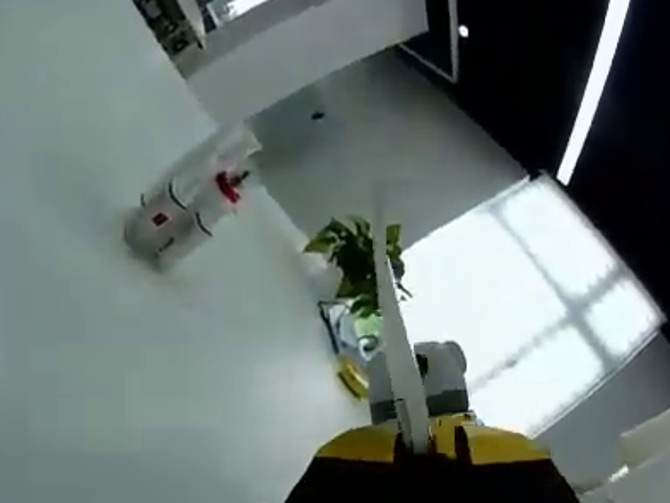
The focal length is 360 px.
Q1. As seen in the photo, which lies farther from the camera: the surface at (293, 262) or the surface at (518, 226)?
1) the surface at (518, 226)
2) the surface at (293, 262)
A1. 1

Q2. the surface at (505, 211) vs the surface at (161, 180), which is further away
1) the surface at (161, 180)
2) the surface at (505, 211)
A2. 2

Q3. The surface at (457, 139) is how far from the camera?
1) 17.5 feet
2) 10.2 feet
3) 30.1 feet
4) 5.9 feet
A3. 2

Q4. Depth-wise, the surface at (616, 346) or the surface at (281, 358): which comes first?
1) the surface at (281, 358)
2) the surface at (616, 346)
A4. 1

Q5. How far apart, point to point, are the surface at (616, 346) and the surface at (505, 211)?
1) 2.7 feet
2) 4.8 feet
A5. 2

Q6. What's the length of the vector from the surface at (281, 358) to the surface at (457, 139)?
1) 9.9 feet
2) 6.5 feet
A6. 1

